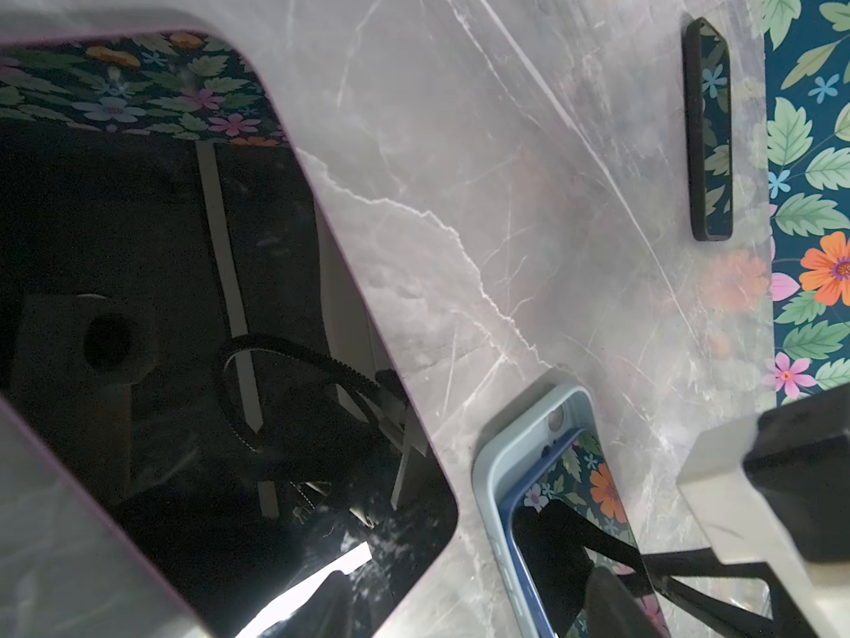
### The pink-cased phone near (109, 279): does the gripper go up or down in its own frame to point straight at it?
Up

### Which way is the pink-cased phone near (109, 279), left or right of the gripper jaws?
Left

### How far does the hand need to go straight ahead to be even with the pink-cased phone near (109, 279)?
1.6 centimetres

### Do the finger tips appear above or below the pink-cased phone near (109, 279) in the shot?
Below

